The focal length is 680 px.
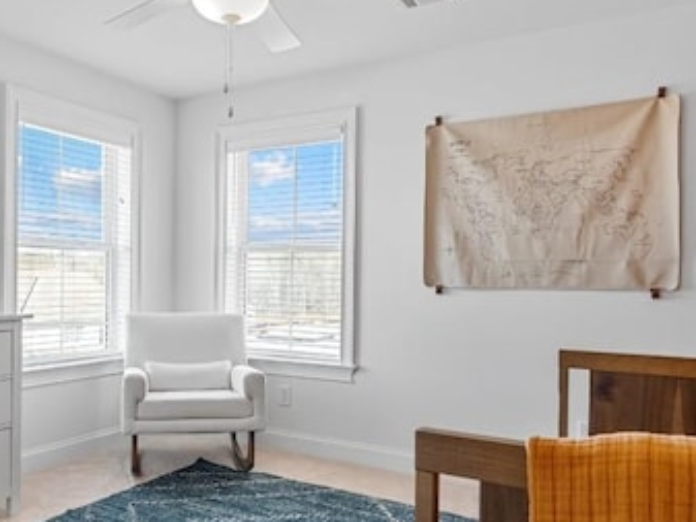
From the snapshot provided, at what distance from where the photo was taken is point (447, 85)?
382 cm

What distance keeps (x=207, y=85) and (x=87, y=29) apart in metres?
1.09

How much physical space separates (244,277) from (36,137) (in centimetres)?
158

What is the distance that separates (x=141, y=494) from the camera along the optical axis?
3199mm

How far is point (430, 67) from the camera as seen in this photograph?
3866mm

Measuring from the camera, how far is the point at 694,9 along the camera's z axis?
329 cm

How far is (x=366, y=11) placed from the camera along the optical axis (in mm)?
3234

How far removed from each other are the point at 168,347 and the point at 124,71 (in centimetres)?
168

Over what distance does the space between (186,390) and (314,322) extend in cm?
93

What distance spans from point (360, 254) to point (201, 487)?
1.61 metres

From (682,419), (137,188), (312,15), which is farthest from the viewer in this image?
(137,188)

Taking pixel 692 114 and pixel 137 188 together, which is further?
pixel 137 188

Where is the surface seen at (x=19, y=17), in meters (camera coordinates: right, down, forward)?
(-1.58, -1.18, 3.12)

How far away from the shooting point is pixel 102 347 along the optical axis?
161 inches

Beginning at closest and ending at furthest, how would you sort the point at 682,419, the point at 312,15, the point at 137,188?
1. the point at 682,419
2. the point at 312,15
3. the point at 137,188

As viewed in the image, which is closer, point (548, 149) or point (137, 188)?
point (548, 149)

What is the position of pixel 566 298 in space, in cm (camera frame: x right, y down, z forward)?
(106, 19, 352)

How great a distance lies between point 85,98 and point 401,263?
2095 millimetres

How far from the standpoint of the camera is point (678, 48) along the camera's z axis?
3.33 meters

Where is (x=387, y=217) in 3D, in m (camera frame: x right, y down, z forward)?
(0.21, -0.25, 3.98)

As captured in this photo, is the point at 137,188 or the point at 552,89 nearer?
the point at 552,89

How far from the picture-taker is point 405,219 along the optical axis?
392cm

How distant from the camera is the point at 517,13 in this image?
3.34 meters
